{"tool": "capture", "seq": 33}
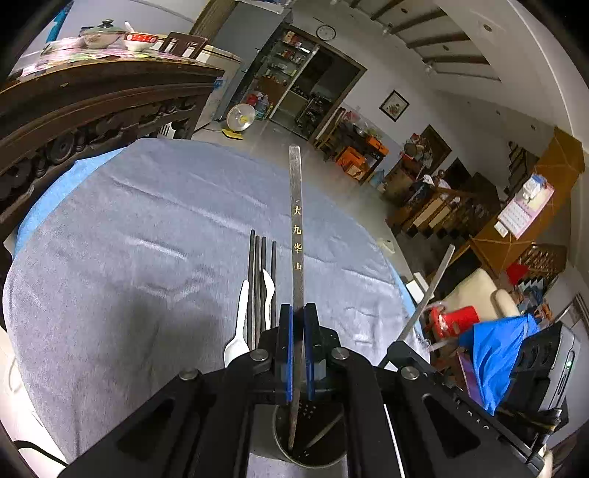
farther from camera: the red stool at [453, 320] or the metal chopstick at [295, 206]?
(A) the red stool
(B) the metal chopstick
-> A
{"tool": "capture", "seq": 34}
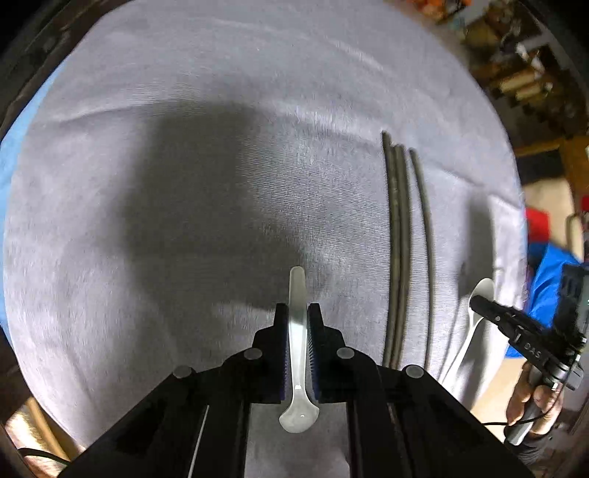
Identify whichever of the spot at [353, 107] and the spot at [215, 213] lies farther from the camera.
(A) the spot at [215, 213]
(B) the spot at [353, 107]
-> B
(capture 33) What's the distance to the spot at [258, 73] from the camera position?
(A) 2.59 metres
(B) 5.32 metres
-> A
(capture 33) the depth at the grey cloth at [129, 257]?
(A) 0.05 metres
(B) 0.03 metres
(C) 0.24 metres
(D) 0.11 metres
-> C
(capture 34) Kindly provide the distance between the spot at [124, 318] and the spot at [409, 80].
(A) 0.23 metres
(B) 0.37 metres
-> B
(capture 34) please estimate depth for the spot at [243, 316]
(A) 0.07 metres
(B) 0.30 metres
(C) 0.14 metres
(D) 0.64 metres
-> C
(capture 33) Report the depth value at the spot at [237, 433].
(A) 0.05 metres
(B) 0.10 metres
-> A
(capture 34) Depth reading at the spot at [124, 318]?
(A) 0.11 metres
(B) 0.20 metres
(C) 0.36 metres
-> A
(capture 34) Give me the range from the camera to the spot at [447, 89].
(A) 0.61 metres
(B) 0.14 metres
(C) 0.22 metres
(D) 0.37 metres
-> C
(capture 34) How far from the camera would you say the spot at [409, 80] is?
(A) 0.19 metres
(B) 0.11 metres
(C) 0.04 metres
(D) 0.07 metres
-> A
